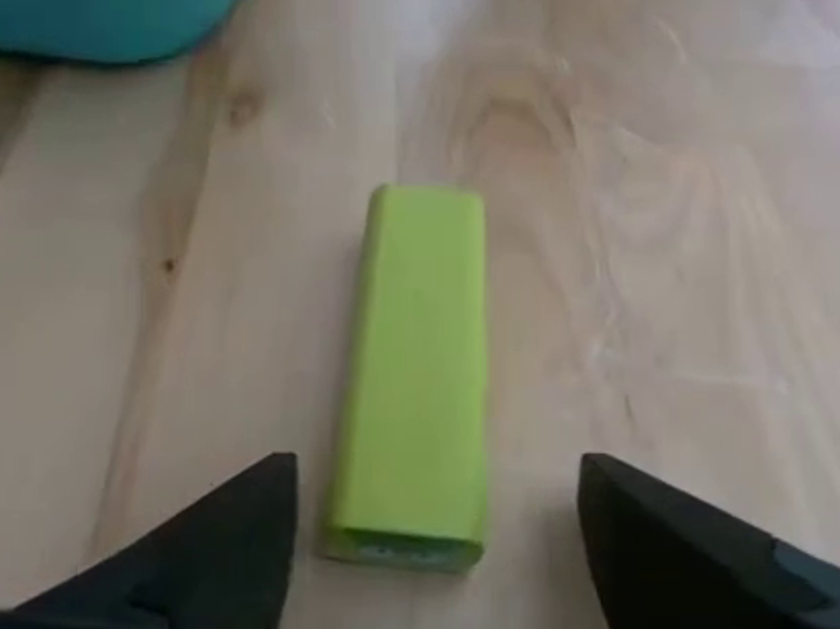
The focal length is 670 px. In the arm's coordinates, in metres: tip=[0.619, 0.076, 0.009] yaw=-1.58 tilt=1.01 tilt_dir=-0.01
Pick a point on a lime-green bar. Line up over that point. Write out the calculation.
Lime-green bar: at (413, 372)
Going straight down, the gripper lands at: (439, 478)
Error right in the picture ≈ -0.004 m
Error up in the picture ≈ 0.015 m
Picture right, in the arm's axes = (cos(yaw), sin(yaw)) = (cos(-1.58), sin(-1.58)) = (-0.009, -1.000)
Picture up, in the arm's axes = (-sin(yaw), cos(yaw)) = (1.000, -0.009)
Move = error right × picture right + error up × picture up = -0.004 × (-0.009, -1.000) + 0.015 × (1.000, -0.009) = (0.015, 0.004) m
Target = tip + move = (0.619, 0.076) + (0.015, 0.004) = (0.634, 0.080) m
Distance to move = √(0.015² + 0.004²) = 0.016 m
Lined up to begin with (within 0.02 m)? 0.016 < 0.02, so yes
